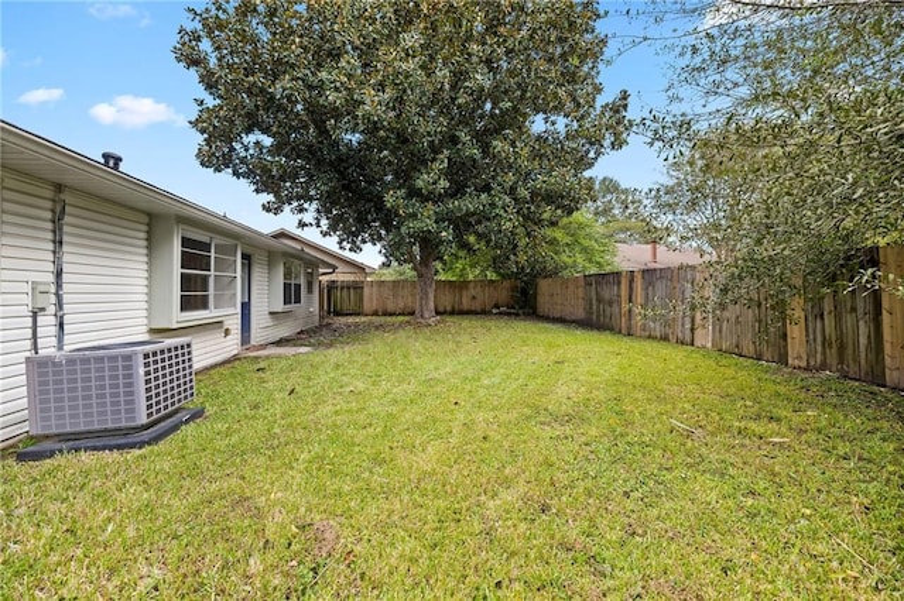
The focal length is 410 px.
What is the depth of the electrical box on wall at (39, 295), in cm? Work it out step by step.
Endpoints: (40, 282), (40, 313)
Real size ≈ 28.1 cm
Apparent size = 313 − 282 = 31 px
Depth = focal length × real size ÷ apparent size = 410 × 28.1 ÷ 31 = 371.6 cm
